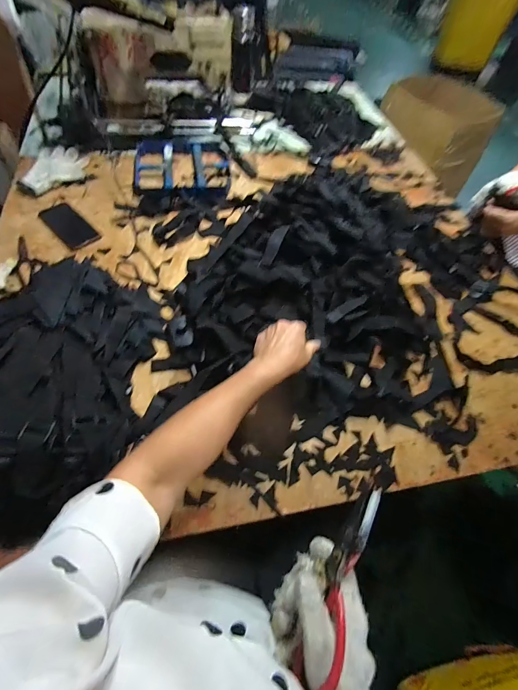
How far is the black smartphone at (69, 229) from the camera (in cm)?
77.0
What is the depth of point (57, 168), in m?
0.83
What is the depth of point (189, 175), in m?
0.85
